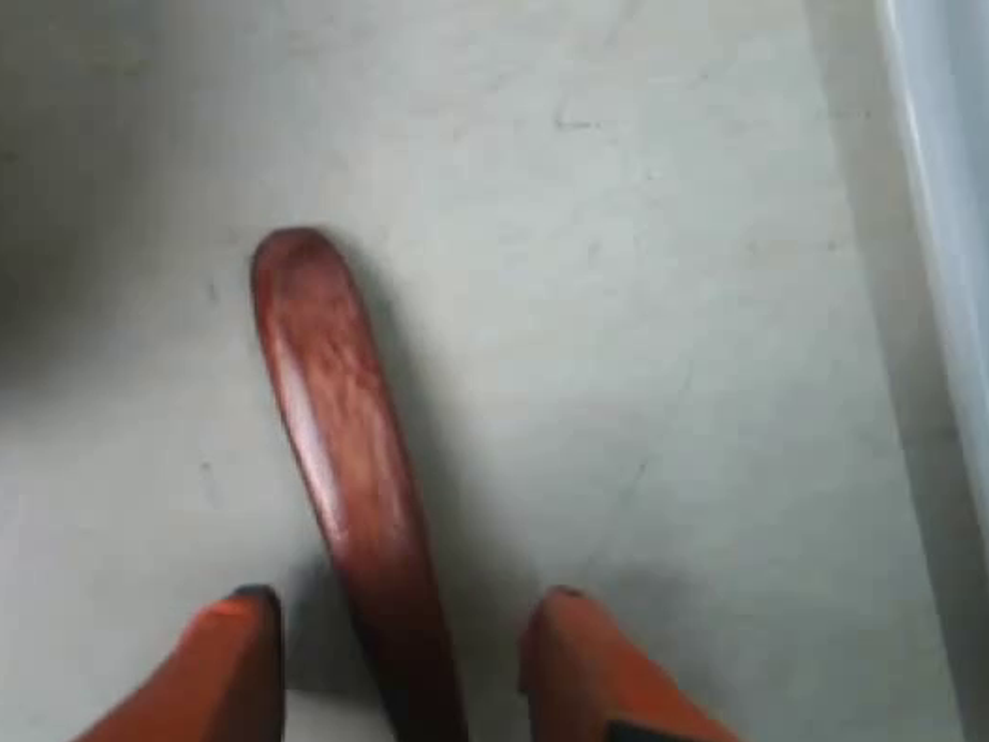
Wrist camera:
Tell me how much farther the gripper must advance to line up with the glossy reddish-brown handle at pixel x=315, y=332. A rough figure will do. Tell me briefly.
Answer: Approx. 1 centimeter.
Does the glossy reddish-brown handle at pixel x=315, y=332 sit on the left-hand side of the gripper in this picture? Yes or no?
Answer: yes
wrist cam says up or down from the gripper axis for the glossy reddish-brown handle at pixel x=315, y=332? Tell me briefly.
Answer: Up, as the camera sees it.
